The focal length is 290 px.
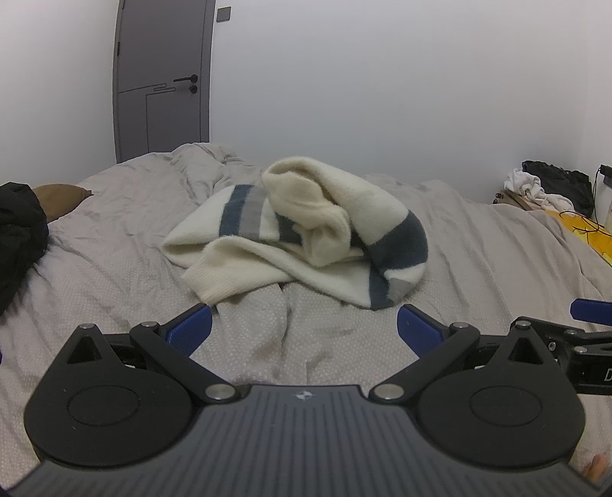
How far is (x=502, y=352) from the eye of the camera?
0.239 feet

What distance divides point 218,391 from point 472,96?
1.530 meters

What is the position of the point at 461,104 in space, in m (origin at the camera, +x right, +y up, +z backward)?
(0.742, 0.690, -1.145)

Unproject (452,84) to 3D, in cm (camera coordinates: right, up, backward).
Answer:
(68.9, 78.3, -111.2)

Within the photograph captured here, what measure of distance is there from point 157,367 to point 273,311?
28.3 centimetres

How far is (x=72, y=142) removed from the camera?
4.671 ft

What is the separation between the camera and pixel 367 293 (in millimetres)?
433

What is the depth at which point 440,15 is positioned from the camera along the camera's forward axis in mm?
948

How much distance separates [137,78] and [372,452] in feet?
7.756

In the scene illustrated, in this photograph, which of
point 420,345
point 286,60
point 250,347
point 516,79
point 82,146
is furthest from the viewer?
point 82,146

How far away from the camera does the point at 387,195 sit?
45.7 cm

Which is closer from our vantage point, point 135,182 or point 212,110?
point 135,182

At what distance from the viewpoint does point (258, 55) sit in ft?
4.355

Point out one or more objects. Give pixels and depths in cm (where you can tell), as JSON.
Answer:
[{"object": "grey door", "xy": [165, 77], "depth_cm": 153.5}, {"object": "brown pillow", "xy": [61, 195]}, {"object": "bed sheet", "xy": [478, 268], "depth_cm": 50.0}, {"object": "black garment", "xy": [19, 241]}, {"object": "cream sweater", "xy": [302, 233], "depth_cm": 44.3}]

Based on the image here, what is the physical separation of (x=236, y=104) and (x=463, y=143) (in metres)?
1.257

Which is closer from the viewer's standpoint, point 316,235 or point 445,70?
point 316,235

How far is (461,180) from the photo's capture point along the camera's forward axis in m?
1.320

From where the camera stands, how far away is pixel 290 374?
29.9 centimetres
